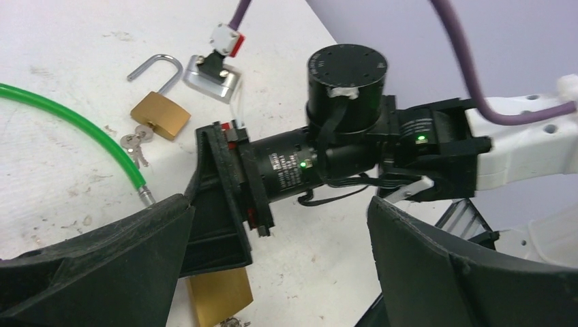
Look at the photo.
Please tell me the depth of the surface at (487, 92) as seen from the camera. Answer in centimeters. It's about 61.0 cm away.
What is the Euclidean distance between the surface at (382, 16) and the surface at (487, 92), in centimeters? approx 30.0 cm
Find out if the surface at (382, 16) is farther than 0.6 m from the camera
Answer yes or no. Yes.
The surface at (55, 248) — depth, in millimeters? 80 mm.
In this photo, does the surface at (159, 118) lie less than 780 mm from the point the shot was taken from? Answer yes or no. Yes.
